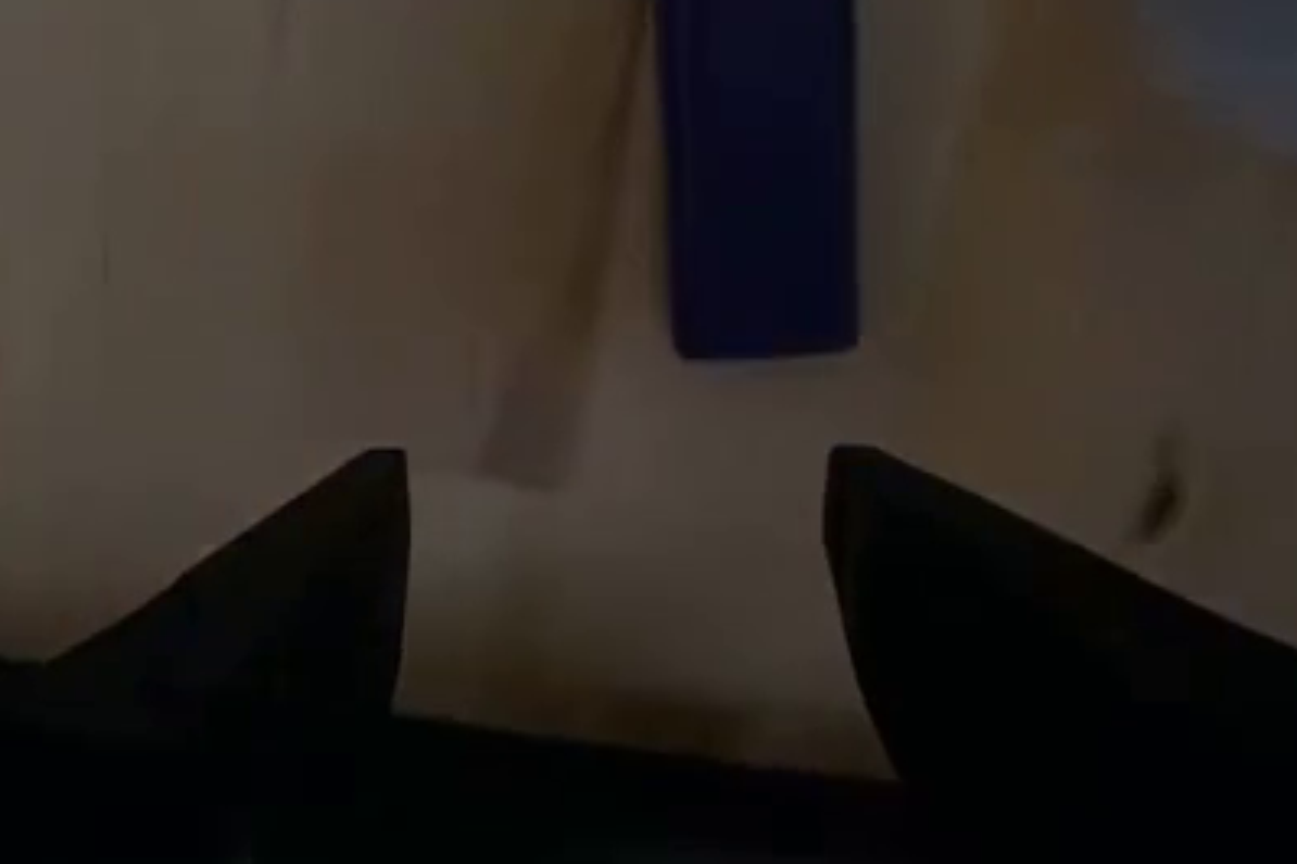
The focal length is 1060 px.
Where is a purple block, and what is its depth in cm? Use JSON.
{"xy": [764, 53], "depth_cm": 13.9}
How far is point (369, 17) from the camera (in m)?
0.149
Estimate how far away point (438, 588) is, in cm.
17.2
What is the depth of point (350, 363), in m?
0.162
